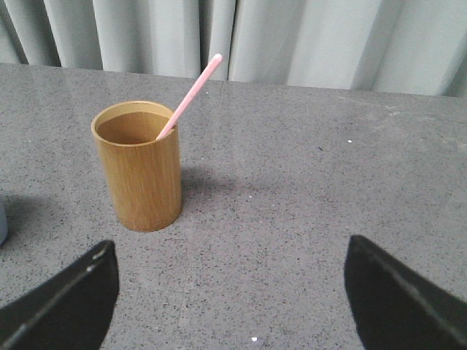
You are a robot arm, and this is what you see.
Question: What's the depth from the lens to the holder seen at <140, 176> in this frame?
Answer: 35.3 centimetres

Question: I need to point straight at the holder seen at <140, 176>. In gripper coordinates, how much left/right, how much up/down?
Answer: left 9.4 centimetres; down 6.2 centimetres

